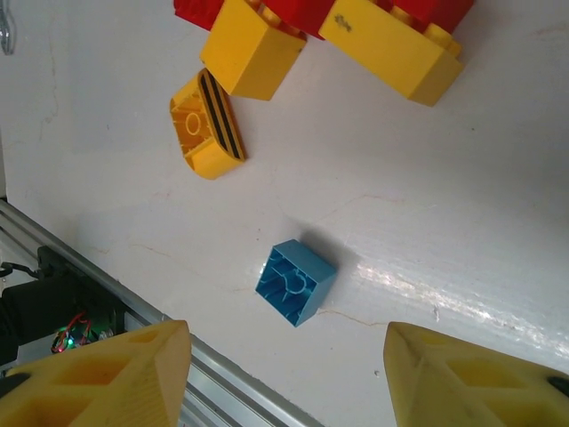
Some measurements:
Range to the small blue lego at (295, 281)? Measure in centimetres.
19.4 centimetres, roughly.

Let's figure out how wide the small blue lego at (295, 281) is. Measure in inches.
Around 1.5 inches, I'd say.

